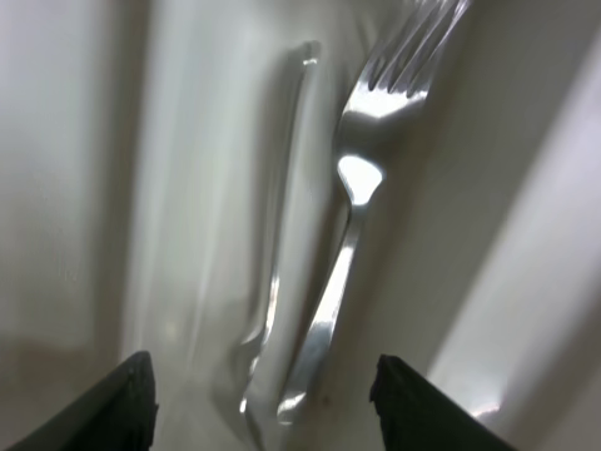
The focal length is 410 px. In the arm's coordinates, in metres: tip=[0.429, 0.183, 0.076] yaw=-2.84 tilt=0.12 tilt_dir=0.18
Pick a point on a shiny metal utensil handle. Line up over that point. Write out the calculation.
Shiny metal utensil handle: pixel (312, 352)
Spot straight below the gripper: (288, 230)
Error right in the picture ≈ 0.013 m
Error up in the picture ≈ -0.062 m
Picture right, in the arm's axes = (cos(yaw), sin(yaw)) = (cos(-2.84), sin(-2.84)) = (-0.955, -0.297)
Picture up, in the arm's axes = (-sin(yaw), cos(yaw)) = (0.297, -0.955)
Move = error right · picture right + error up · picture up = 0.013 · (-0.955, -0.297) + (-0.062) · (0.297, -0.955) = (-0.031, 0.055) m
Target = tip + move = (0.429, 0.183) + (-0.031, 0.055) = (0.398, 0.238) m
Length of the move = √((-0.031)² + 0.055²) = 0.063 m
Lined up before the move (within 0.02 m)? 0.063 ≥ 0.02, so no
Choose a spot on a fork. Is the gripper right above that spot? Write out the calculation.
Fork: pixel (393, 83)
Spot straight below the gripper: (288, 230)
Error right in the picture ≈ 0.035 m
Error up in the picture ≈ 0.058 m
Picture right, in the arm's axes = (cos(yaw), sin(yaw)) = (cos(-2.84), sin(-2.84)) = (-0.955, -0.297)
Picture up, in the arm's axes = (-sin(yaw), cos(yaw)) = (0.297, -0.955)
Move = error right · picture right + error up · picture up = 0.035 · (-0.955, -0.297) + 0.058 · (0.297, -0.955) = (-0.016, -0.066) m
Target = tip + move = (0.429, 0.183) + (-0.016, -0.066) = (0.413, 0.117) m
Length of the move = √((-0.016)² + (-0.066)²) = 0.068 m
Lined up (within 0.02 m)? 0.068 ≥ 0.02, so no
